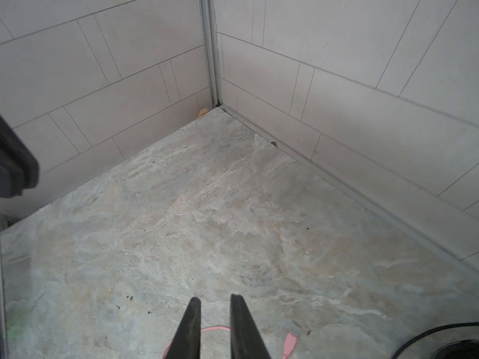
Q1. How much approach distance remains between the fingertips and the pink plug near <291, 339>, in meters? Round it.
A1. 0.13 meters along the approach axis.

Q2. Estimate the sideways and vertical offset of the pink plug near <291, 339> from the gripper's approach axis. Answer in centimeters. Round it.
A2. The alignment correction needed for the pink plug near <291, 339> in the gripper frame is 12 centimeters right and 26 centimeters down.

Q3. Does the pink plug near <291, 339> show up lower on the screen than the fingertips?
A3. Yes.

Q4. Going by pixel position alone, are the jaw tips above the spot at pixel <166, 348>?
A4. Yes.

